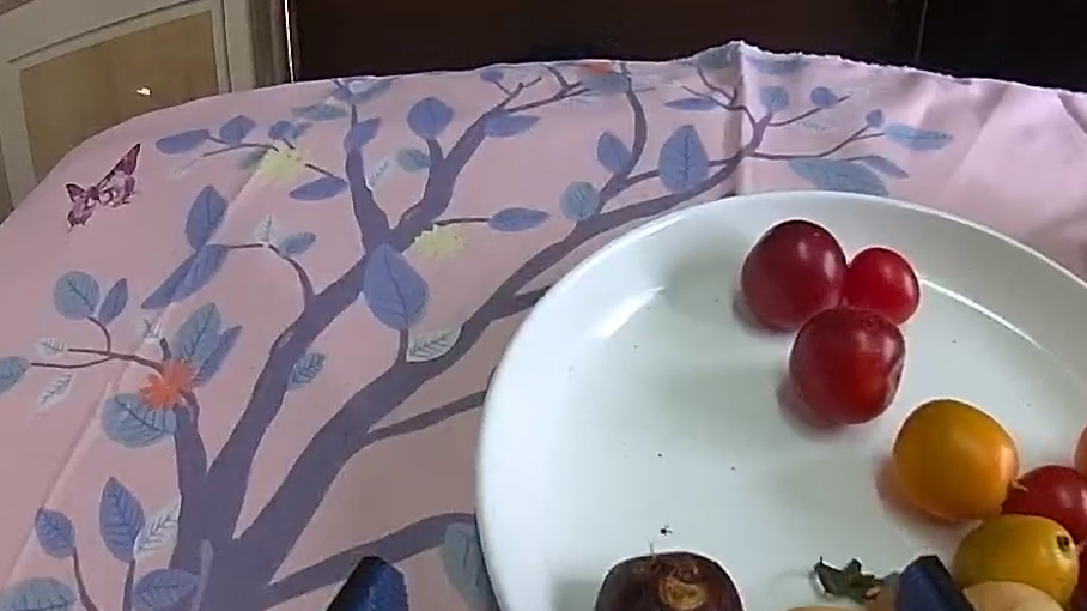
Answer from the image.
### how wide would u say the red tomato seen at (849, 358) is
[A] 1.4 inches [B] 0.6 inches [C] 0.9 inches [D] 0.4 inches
A

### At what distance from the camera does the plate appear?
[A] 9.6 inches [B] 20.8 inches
A

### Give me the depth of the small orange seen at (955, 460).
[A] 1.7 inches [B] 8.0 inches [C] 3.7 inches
B

